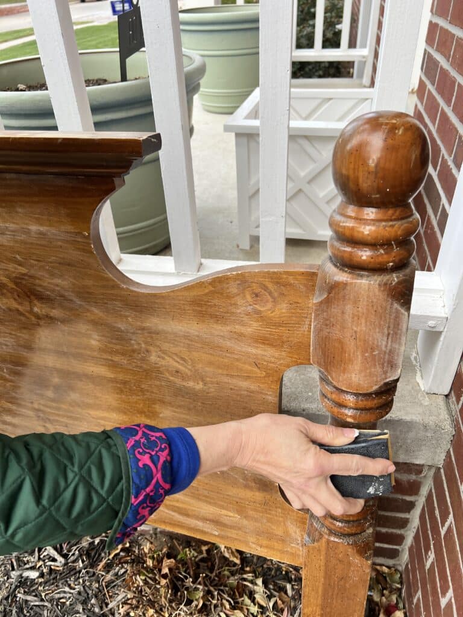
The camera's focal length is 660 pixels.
[request] In the real world, how long is the large green pot at (224, 52)?
[reply] Approximately 47.1 cm.
[request] Looking at the pink and blue patterned cuff at (155, 469), how wide is it?
[reply] Just about 12.9 cm.
[request] the black sanding sponge at (364, 449) how wide
[reply] 7.4 cm or so.
